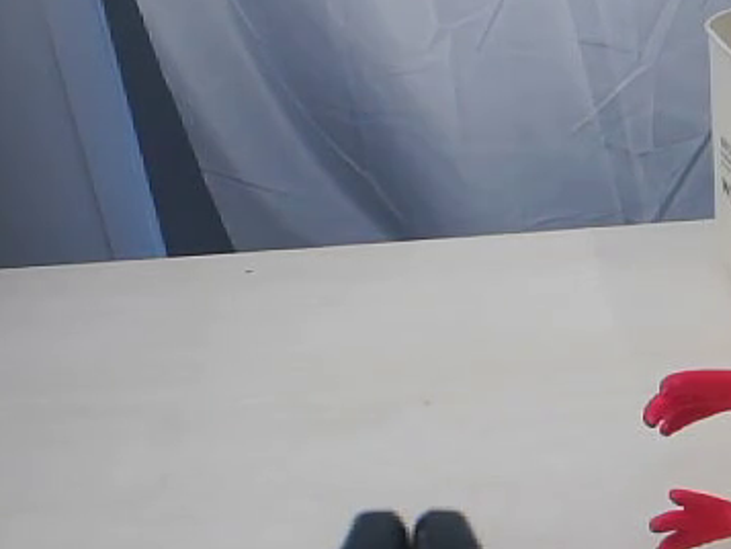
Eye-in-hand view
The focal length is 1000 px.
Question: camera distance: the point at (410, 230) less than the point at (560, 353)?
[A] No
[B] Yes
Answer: [A]

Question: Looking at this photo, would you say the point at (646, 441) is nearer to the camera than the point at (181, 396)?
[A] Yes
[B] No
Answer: [A]

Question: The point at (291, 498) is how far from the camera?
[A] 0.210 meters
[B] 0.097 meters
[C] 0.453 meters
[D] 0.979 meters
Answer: [C]

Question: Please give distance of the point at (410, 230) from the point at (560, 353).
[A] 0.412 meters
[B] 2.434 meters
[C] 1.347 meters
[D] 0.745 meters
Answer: [A]

